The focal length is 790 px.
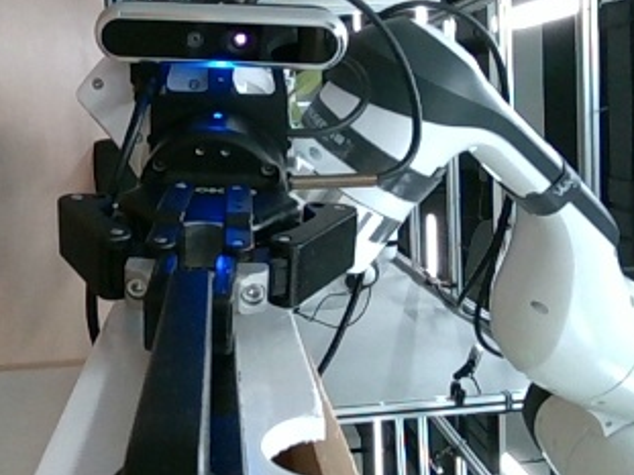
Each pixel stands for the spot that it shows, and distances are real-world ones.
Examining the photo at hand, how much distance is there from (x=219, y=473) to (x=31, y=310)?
1.938ft

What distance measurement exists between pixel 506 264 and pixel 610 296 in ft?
0.244

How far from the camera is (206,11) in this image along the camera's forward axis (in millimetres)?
285

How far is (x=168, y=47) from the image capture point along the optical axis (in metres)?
0.286

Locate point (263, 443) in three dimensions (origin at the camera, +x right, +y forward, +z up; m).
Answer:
(-0.011, 0.165, -0.042)

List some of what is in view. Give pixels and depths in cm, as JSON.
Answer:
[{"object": "handle", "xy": [188, 367], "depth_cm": 14.8}]

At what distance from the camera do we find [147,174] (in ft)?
0.918

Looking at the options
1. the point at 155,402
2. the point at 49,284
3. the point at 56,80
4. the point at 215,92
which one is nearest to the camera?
the point at 155,402

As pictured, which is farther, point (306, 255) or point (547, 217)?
point (547, 217)

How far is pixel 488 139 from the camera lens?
0.543 meters

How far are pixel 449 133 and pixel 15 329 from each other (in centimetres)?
37.7

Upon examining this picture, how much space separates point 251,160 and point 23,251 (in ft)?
1.498

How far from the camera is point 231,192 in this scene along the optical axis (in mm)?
274

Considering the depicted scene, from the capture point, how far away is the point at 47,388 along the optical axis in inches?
14.32

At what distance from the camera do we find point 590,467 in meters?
0.675

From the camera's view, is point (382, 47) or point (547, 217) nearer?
point (382, 47)

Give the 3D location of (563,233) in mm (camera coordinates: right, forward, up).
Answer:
(170, 580, 4)

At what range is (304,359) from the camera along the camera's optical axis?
20.7 centimetres
